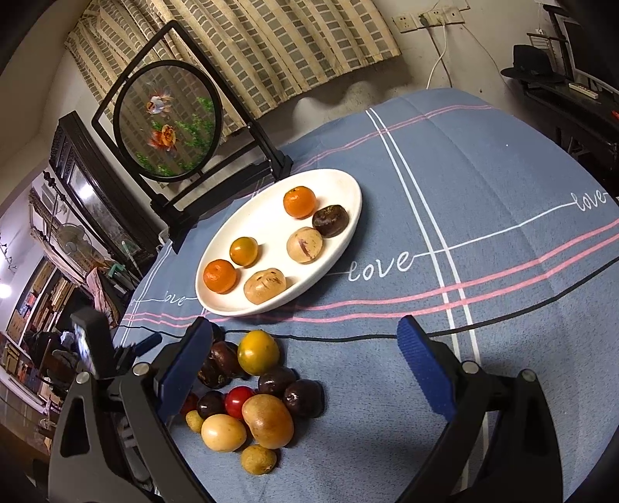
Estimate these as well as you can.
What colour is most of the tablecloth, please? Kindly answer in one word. Blue
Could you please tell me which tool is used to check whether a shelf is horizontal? A spirit level
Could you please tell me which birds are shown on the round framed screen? They're fish, not birds.
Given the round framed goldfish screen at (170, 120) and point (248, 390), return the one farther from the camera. The round framed goldfish screen at (170, 120).
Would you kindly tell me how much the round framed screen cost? I'm afraid the photo can't tell me what it cost.
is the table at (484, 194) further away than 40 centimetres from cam No.
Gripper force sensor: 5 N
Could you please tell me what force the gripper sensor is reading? 5 N
